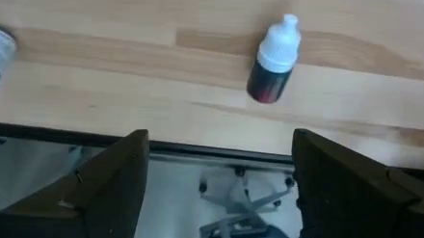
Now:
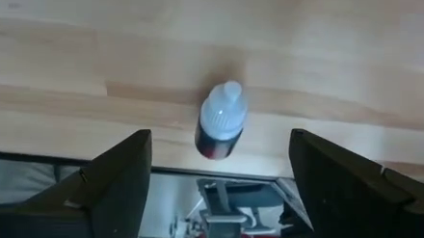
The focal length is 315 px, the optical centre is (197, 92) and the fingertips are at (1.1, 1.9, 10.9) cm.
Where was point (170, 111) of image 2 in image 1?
[226, 64]
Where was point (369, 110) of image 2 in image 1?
[395, 56]
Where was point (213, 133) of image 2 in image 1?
[271, 66]
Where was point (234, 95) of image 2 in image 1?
[292, 27]
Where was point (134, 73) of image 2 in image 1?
[204, 16]
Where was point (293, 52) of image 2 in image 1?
out of view
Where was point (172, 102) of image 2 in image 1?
[229, 52]
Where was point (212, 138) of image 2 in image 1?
[270, 72]
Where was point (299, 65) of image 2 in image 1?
[338, 2]
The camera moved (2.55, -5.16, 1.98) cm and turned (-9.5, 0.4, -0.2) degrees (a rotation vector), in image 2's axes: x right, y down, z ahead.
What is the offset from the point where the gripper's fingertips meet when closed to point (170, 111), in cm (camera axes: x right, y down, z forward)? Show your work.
Match in image 1: (226, 64)
Lens distortion: small
Without the rotation = (226, 64) rotated by (9.5, -0.4, 0.2) degrees = (225, 10)
Shift in y = 10 - 111 = -101 px
Pixels from centre = 10 - 92 = -82 px
Depth = (focal length · move down - pixels from centre · move ahead) / shift = (315 · (-5.16) - (-82) · 1.98) / (-101) = (-1625.4 - (-162.36)) / (-101) = -1463.04 / (-101) = 14.5 cm
Right of the camera = (x - centre x) · depth / focal length = (170 - 197) · 14.5 / 315 = -1.2 cm
Down from the camera = (y - centre y) · depth / focal length = (111 - 92) · 14.5 / 315 = 0.9 cm
From the fingertips = (right, down, depth) - fingertips = (-1.2, 0.9, 14.5) - (1.1, 1.9, 10.9) = (-2.3, -1.0, 3.6) cm
Between the fingers? no
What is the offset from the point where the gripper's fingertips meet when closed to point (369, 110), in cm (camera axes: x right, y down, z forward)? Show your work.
Match in image 1: (395, 56)
Lens distortion: small
Without the rotation = (395, 56) rotated by (9.5, -0.4, 0.2) degrees = (399, 3)
Shift in y = 3 - 110 = -107 px
Pixels from centre = 3 - 92 = -89 px
Depth = (focal length · move down - pixels from centre · move ahead) / shift = (315 · (-5.16) - (-89) · 1.98) / (-107) = (-1625.4 - (-176.22)) / (-107) = -1449.18 / (-107) = 13.5 cm
Right of the camera = (x - centre x) · depth / focal length = (369 - 197) · 13.5 / 315 = 7.4 cm
Down from the camera = (y - centre y) · depth / focal length = (110 - 92) · 13.5 / 315 = 0.8 cm
From the fingertips = (right, down, depth) - fingertips = (7.4, 0.8, 13.5) - (1.1, 1.9, 10.9) = (6.3, -1.1, 2.6) cm
Between the fingers? no
